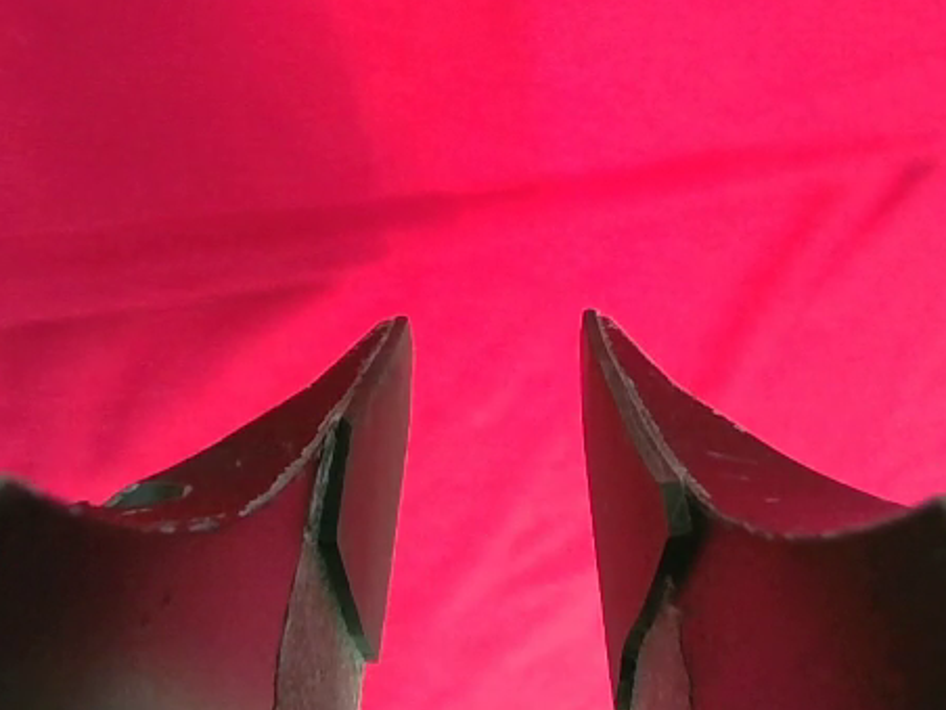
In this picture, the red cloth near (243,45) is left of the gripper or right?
Left for the red cloth near (243,45).
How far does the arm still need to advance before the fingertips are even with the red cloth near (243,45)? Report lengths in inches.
1.3 inches in the pointing direction.
